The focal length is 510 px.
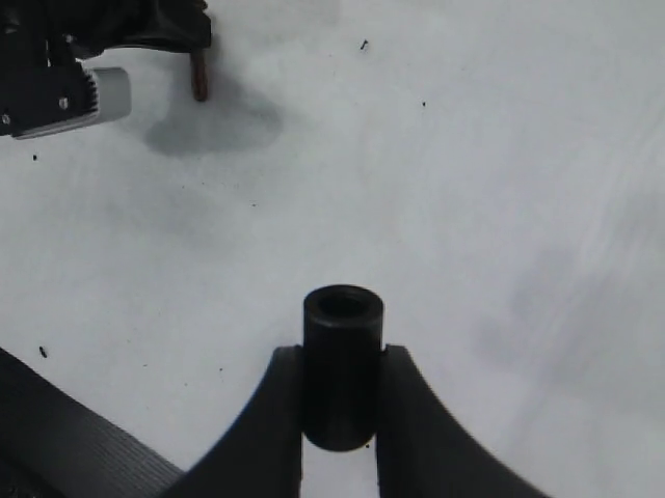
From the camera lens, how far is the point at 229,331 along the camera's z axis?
32.5 cm

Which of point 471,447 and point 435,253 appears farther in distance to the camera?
point 435,253

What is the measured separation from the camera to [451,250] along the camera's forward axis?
12.57 inches

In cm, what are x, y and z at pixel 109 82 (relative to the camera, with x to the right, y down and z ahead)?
(-9.7, -6.1, 21.7)

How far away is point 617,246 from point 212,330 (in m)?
0.254

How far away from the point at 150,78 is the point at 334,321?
321 mm

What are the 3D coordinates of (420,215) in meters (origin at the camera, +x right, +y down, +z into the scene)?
(0.052, -0.008, 0.326)

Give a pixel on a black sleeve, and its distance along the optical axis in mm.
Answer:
(343, 337), 102 mm

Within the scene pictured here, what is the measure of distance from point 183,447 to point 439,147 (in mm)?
246

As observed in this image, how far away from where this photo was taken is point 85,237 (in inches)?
13.73

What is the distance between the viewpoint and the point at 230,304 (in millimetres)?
328

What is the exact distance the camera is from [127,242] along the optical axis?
34.5cm

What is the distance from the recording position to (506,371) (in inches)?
11.88

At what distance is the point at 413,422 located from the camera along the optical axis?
0.085 metres

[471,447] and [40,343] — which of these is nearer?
[471,447]

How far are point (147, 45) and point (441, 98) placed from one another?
183 mm

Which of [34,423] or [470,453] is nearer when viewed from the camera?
[470,453]

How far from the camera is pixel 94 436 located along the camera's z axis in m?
0.320
